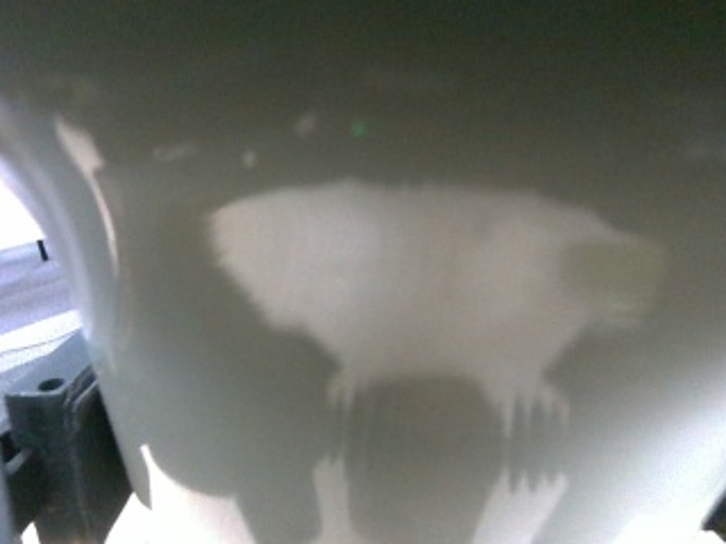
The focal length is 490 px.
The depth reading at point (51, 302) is 5.6 feet.
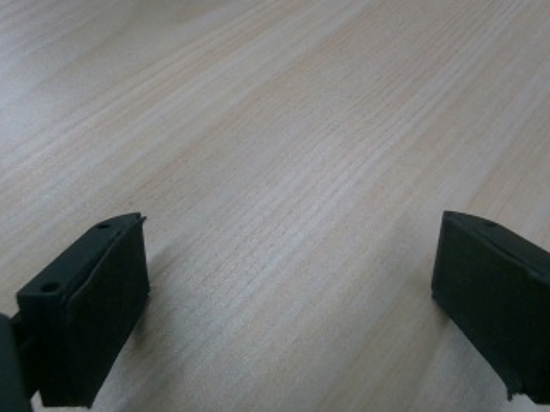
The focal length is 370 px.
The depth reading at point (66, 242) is 0.4 feet.
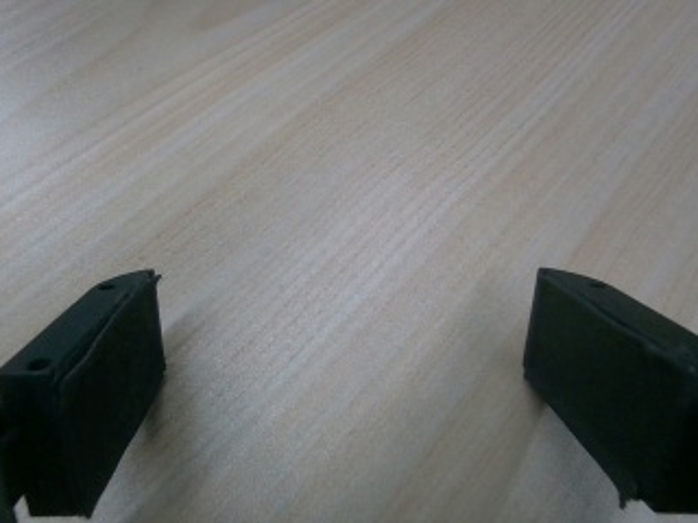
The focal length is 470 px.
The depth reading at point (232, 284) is 0.4 feet.
